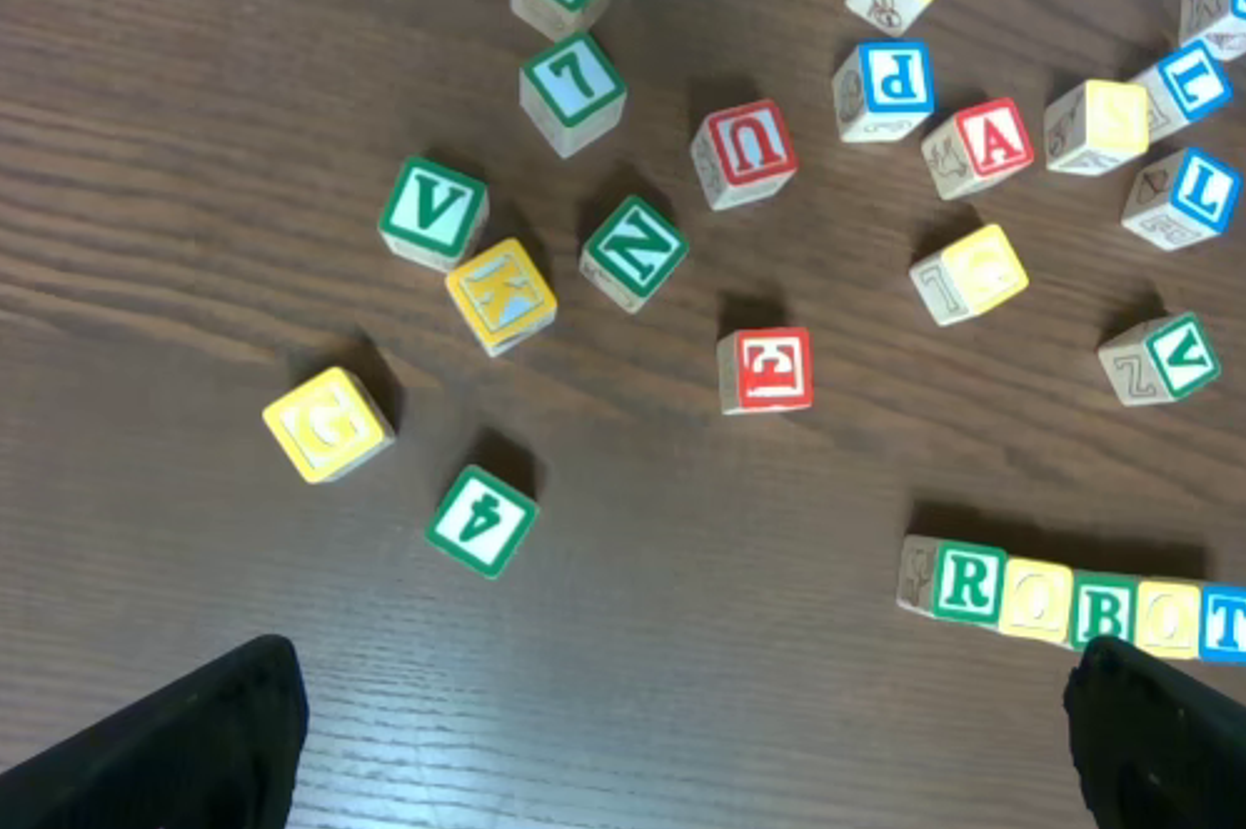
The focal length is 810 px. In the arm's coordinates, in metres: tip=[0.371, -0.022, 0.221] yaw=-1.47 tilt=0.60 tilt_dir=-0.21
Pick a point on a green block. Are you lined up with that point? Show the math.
Green block: at (488, 513)
Spot straight below the gripper: (554, 548)
Offset right in the picture ≈ -0.025 m
Offset up in the picture ≈ 0.015 m
Picture right, in the arm's axes = (cos(yaw), sin(yaw)) = (cos(-1.47), sin(-1.47)) = (0.101, -0.995)
Picture up, in the arm's axes = (-sin(yaw), cos(yaw)) = (0.995, 0.101)
Move = offset right × picture right + offset up × picture up = -0.025 × (0.101, -0.995) + 0.015 × (0.995, 0.101) = (0.012, 0.026) m
New position = tip + move = (0.371, -0.022) + (0.012, 0.026) = (0.383, 0.004) m
Length of the move = √(0.012² + 0.026²) = 0.029 m
Lined up (within 0.02 m)? 0.029 ≥ 0.02, so no
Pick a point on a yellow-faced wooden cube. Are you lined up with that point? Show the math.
Yellow-faced wooden cube: at (328, 423)
Spot straight below the gripper: (554, 548)
Offset right in the picture ≈ -0.080 m
Offset up in the picture ≈ 0.044 m
Picture right, in the arm's axes = (cos(yaw), sin(yaw)) = (cos(-1.47), sin(-1.47)) = (0.101, -0.995)
Picture up, in the arm's axes = (-sin(yaw), cos(yaw)) = (0.995, 0.101)
Move = offset right × picture right + offset up × picture up = -0.080 × (0.101, -0.995) + 0.044 × (0.995, 0.101) = (0.036, 0.084) m
New position = tip + move = (0.371, -0.022) + (0.036, 0.084) = (0.407, 0.062) m
Length of the move = √(0.036² + 0.084²) = 0.091 m
Lined up (within 0.02 m)? 0.091 ≥ 0.02, so no
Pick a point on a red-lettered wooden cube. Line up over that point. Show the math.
Red-lettered wooden cube: at (742, 156)
Spot straight below the gripper: (554, 548)
Offset right in the picture ≈ 0.066 m
Offset up in the picture ≈ 0.152 m
Picture right, in the arm's axes = (cos(yaw), sin(yaw)) = (cos(-1.47), sin(-1.47)) = (0.101, -0.995)
Picture up, in the arm's axes = (-sin(yaw), cos(yaw)) = (0.995, 0.101)
Move = offset right × picture right + offset up × picture up = 0.066 × (0.101, -0.995) + 0.152 × (0.995, 0.101) = (0.158, -0.050) m
New position = tip + move = (0.371, -0.022) + (0.158, -0.050) = (0.529, -0.072) m
Length of the move = √(0.158² + (-0.050)²) = 0.166 m
Lined up already (within 0.02 m)? 0.166 ≥ 0.02, so no
